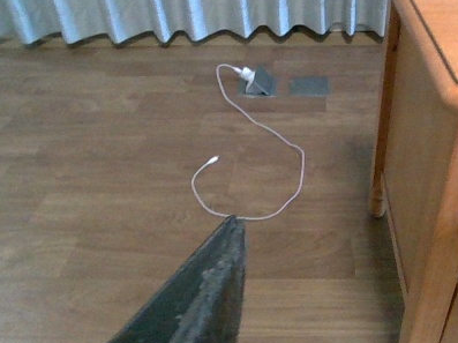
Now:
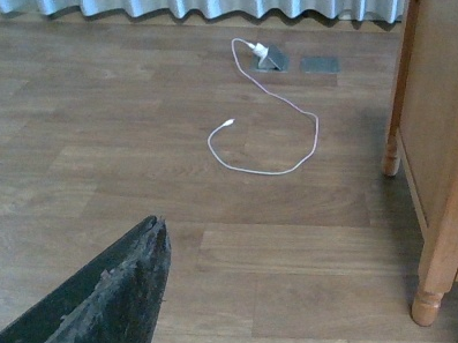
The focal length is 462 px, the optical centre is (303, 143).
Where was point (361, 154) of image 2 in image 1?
[348, 191]
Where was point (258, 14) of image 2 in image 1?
[246, 33]
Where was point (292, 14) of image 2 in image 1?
[280, 32]
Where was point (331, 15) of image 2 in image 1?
[321, 31]
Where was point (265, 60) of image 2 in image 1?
[252, 85]
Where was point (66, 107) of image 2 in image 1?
[48, 148]
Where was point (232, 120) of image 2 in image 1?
[217, 157]
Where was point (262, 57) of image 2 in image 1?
[249, 81]
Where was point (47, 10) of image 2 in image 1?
[28, 39]
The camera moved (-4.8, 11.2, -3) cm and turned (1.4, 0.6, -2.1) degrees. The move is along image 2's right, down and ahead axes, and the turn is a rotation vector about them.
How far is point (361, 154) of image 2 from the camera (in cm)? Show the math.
Match in image 1: (348, 191)
Lens distortion: small
Without the rotation = (348, 191) rotated by (-1.4, -0.6, 2.1) degrees = (341, 204)
Disparity in y = 204 - 154 = 50 px
Pixels from centre = 204 - 143 = 61 px
Depth = (focal length * move down - pixels from centre * move ahead) / disparity = (462 * 11.2 - 61 * (-3)) / 50 = (5174.4 - (-183)) / 50 = 5357.4 / 50 = 107.1 cm
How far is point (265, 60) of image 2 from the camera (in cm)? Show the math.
Match in image 1: (252, 85)
Lens distortion: small
Without the rotation = (252, 85) rotated by (-1.4, -0.6, 2.1) degrees = (249, 94)
Disparity in y = 94 - 60 = 34 px
Pixels from centre = 94 - 143 = -49 px
Depth = (focal length * move down - pixels from centre * move ahead) / disparity = (462 * 11.2 - (-49) * (-3)) / 34 = (5174.4 - 147) / 34 = 5027.4 / 34 = 147.9 cm
